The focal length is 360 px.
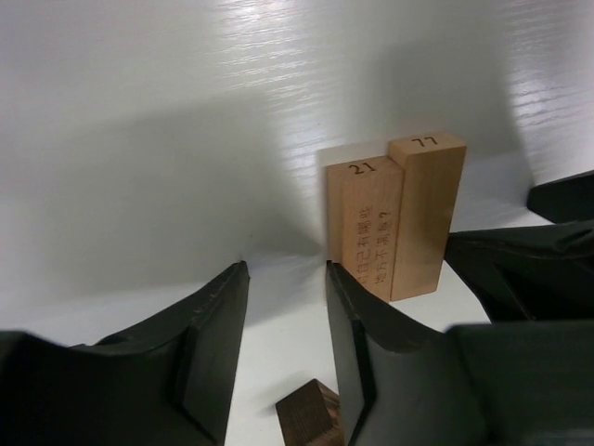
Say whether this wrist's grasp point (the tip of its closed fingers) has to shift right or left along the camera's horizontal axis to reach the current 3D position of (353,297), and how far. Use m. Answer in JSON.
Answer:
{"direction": "right", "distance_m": 0.021}

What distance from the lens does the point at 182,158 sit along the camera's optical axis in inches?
4.66

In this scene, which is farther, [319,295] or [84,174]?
[319,295]

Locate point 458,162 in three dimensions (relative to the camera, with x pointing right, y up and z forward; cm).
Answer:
(5.8, 2.2, 13.3)

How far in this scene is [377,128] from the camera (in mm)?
134

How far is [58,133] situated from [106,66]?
0.96 inches

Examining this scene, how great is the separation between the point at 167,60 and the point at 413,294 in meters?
0.137

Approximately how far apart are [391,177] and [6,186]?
12.2 cm

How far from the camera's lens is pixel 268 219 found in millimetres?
141

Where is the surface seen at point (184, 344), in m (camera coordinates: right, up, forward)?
(-0.022, -0.023, 0.070)

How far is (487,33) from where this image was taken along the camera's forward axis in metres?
0.126

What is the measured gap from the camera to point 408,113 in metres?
0.134

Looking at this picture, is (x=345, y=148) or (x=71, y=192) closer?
(x=71, y=192)

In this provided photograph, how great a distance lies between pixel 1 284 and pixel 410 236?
0.150 meters

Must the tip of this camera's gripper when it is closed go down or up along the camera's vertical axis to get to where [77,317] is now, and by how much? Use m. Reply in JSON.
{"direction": "down", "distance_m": 0.018}

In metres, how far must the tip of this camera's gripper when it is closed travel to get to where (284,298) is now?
0.025

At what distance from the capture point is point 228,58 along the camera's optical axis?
106 mm

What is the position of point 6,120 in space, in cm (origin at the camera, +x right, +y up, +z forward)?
(-8.1, 2.8, 9.9)

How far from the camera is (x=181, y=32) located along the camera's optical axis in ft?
0.327

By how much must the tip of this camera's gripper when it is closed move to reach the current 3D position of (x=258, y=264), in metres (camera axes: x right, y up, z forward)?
(-0.011, 0.001, 0.003)

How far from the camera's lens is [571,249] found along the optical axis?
9.1cm

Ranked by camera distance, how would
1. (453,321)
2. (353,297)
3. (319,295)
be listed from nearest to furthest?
(353,297)
(319,295)
(453,321)

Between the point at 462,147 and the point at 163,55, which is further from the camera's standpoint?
the point at 462,147

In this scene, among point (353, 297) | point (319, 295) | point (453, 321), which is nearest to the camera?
point (353, 297)

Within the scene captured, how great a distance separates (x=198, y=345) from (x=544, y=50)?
0.518ft

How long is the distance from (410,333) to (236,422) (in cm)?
17.6

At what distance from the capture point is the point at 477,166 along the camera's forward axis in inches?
6.24
